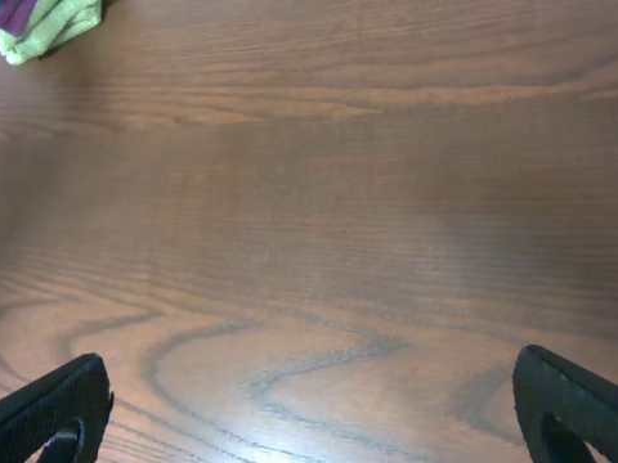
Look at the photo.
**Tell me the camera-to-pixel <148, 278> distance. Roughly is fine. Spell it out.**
Three hundred fifty-six millimetres

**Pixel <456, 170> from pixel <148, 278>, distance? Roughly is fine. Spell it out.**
Two hundred sixty-three millimetres

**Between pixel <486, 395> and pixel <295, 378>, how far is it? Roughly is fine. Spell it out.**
One hundred twenty-one millimetres

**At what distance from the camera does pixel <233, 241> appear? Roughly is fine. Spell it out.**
Three hundred forty-one millimetres

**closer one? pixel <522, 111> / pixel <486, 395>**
Pixel <486, 395>

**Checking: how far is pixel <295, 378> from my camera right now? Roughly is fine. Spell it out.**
Two hundred eighty-seven millimetres

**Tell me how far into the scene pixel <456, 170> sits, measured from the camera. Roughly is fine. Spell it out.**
Three hundred millimetres

